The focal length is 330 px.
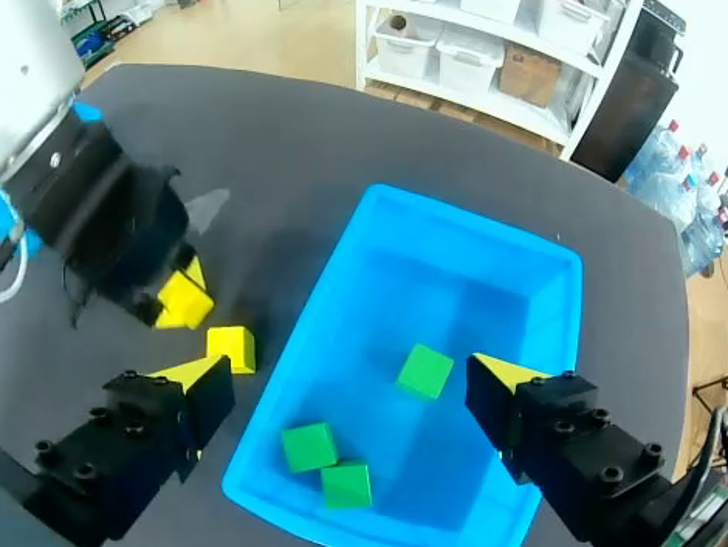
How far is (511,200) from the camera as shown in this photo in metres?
0.32

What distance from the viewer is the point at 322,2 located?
2.26 metres

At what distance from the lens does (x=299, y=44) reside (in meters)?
1.82

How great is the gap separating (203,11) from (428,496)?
4.10m

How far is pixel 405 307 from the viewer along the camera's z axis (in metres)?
0.26

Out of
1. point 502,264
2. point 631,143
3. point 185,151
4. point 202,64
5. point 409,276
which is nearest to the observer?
point 502,264

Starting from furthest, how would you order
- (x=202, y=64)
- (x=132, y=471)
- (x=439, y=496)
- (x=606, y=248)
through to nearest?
1. (x=202, y=64)
2. (x=606, y=248)
3. (x=439, y=496)
4. (x=132, y=471)

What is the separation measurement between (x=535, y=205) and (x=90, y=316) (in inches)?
19.29

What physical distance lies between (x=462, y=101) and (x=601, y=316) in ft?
4.47

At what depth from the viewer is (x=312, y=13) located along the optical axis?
2115 millimetres

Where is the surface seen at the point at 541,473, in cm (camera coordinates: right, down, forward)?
(4.2, 4.9, 5.9)

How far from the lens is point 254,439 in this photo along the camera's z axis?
0.15 m

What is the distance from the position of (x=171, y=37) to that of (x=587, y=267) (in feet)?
11.47

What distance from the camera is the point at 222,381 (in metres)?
0.10

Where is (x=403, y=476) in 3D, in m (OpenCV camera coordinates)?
(0.028, 0.145, 0.200)

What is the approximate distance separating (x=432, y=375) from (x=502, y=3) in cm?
136.3

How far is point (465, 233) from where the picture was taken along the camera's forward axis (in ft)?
0.73

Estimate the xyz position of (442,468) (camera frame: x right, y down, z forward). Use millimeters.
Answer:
(55, 142, 201)

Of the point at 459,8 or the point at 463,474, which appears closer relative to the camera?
the point at 463,474

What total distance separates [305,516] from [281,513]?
1.5cm

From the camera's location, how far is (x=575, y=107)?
3.911 ft

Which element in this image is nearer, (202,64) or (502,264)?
(502,264)
